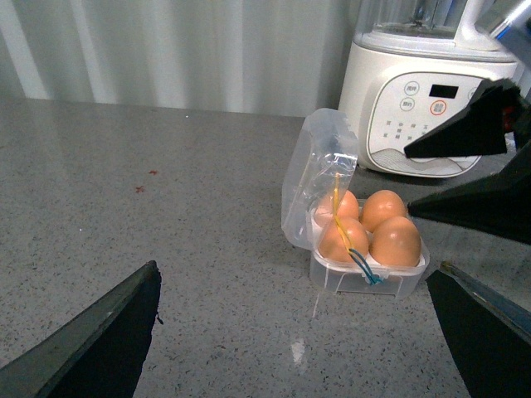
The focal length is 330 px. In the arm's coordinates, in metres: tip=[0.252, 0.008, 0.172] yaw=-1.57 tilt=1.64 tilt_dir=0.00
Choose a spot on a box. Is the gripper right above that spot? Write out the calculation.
Box: pixel (369, 278)
Where the gripper would land: below the image
Offset right in the image ≈ 0.077 m
Offset up in the image ≈ 0.127 m
Image right, in the arm's axes = (cos(yaw), sin(yaw)) = (cos(-1.57), sin(-1.57)) = (0.001, -1.000)
Image up, in the arm's axes = (-sin(yaw), cos(yaw)) = (1.000, 0.001)
Move = offset right × image right + offset up × image up = 0.077 × (0.001, -1.000) + 0.127 × (1.000, 0.001) = (0.127, -0.077) m
New position = tip + move = (0.252, 0.008) + (0.127, -0.077) = (0.379, -0.069) m
Length of the move = √(0.127² + (-0.077)²) = 0.149 m
Lined up (within 0.02 m)? 0.149 ≥ 0.02, so no
